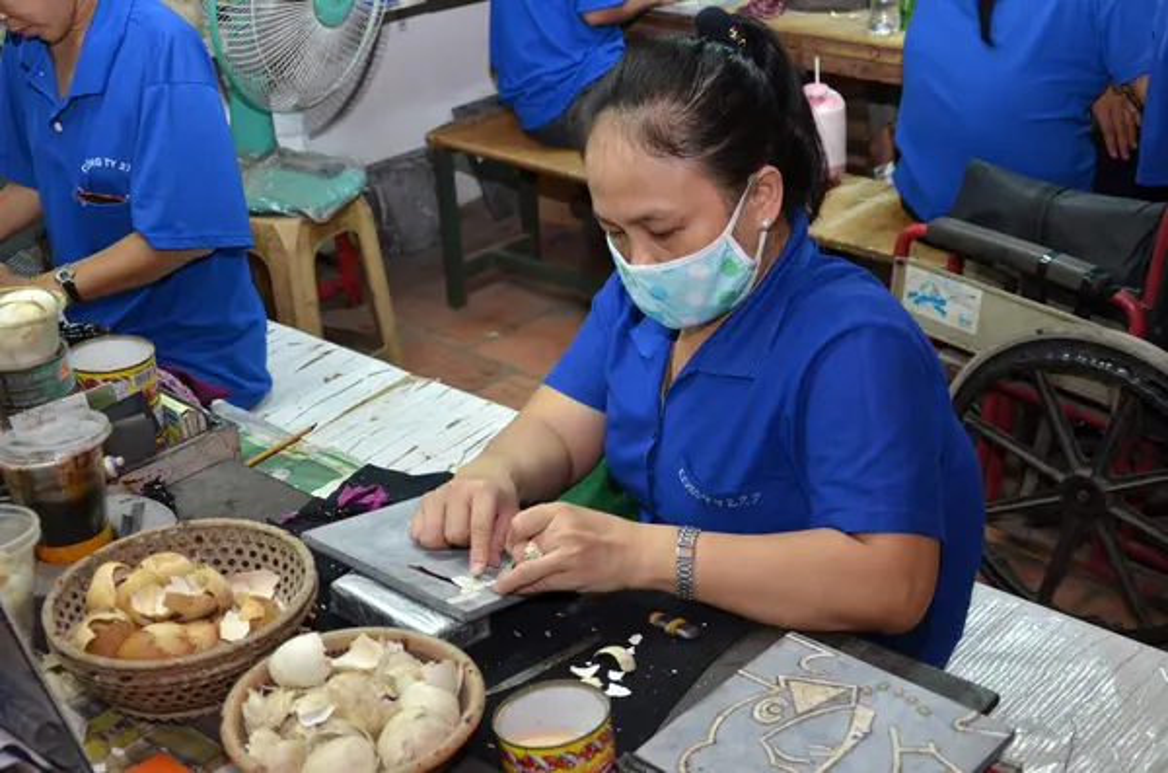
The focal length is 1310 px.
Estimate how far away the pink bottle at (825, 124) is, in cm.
367.7
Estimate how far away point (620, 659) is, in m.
1.292
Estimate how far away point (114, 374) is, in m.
1.880
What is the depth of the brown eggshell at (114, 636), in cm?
125.0
